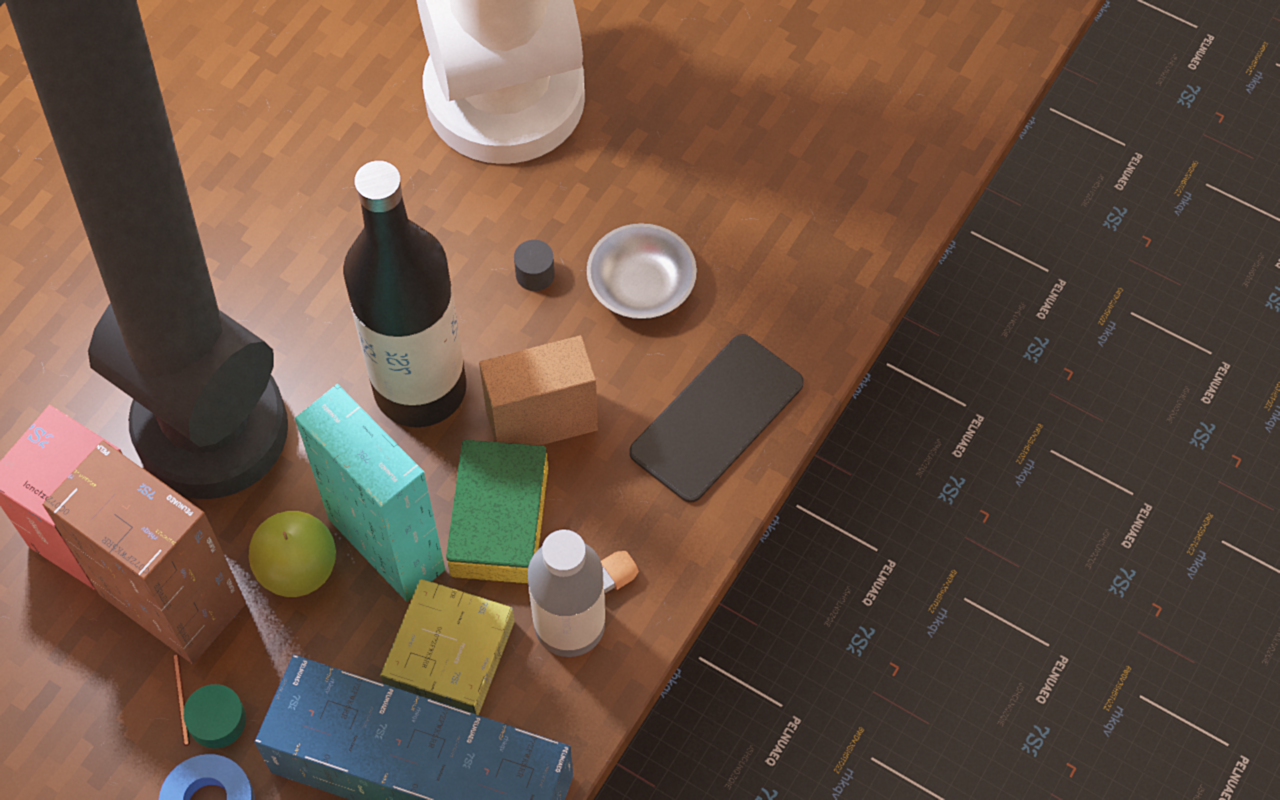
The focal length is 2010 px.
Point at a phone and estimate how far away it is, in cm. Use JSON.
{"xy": [716, 418], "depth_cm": 160.7}
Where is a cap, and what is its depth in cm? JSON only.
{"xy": [534, 265], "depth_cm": 164.7}
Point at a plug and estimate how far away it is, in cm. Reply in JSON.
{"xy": [618, 570], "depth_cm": 153.7}
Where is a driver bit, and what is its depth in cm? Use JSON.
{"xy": [181, 698], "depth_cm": 150.4}
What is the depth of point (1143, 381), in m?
2.336
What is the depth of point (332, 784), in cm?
144.9
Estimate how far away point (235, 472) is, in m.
1.557
